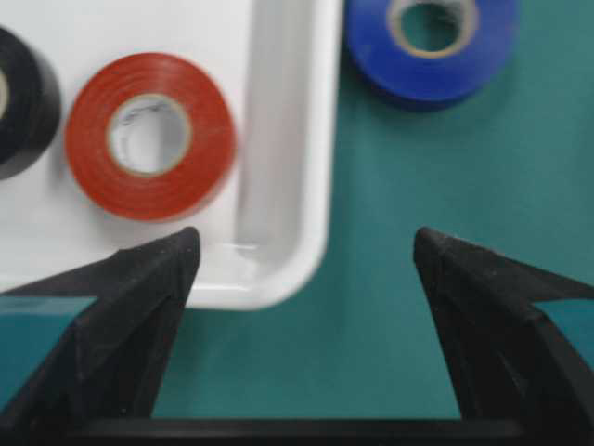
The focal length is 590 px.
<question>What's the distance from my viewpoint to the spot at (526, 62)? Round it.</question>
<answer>About 27 centimeters.</answer>
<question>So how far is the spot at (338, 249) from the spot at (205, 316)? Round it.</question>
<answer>Roughly 7 centimeters in a straight line.</answer>
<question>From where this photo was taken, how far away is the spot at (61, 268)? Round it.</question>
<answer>27 centimeters.</answer>
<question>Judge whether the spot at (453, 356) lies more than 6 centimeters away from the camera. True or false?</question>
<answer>true</answer>
